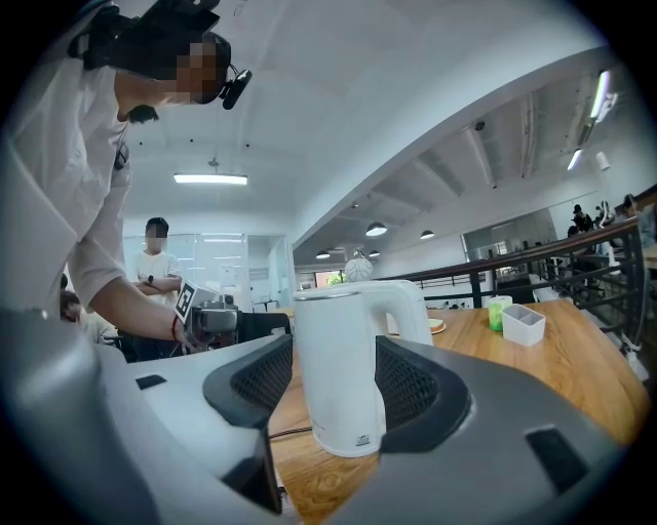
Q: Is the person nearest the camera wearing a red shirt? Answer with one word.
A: No
Q: Could you check which is nearer to the camera, the surface at (350,233) or the surface at (430,201)?
A: surface at (430,201)
Q: Which is the more distant of the surface at (323,146) and the kettle at (344,359)?
A: surface at (323,146)
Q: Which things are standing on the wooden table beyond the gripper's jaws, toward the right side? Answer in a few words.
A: Green cup, white rectangular container, plate
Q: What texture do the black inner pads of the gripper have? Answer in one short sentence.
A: The black pads have a bumpy, grid-like texture.
